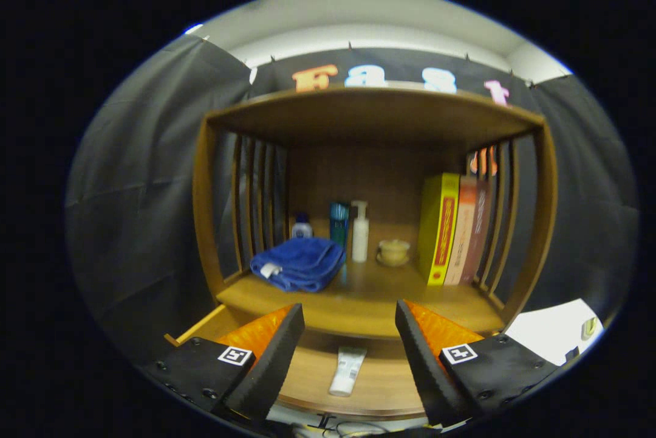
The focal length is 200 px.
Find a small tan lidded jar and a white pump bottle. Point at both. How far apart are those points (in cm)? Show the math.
Small tan lidded jar: pixel (393, 252), depth ≈ 53.1 cm
White pump bottle: pixel (359, 232), depth ≈ 56.7 cm
Difference in the image plane ≈ 11.0 cm
Depth difference = 56.7 − 53.1 = 3.6 cm
Distance = √(difference in the image plane² + depth difference²) = √(11.0² + 3.6²) = 11.6 cm
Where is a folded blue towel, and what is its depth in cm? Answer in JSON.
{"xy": [300, 263], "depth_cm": 41.1}
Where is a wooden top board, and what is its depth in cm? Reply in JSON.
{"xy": [370, 115], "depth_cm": 32.5}
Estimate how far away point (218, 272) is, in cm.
34.2
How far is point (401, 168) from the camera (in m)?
0.56
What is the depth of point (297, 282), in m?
0.38
